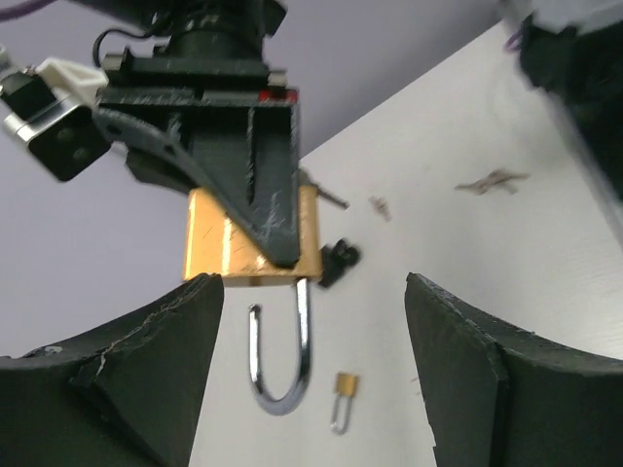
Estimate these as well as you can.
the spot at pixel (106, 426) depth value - 6.9 centimeters
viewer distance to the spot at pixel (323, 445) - 48.7 centimeters
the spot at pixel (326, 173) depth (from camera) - 72.7 centimeters
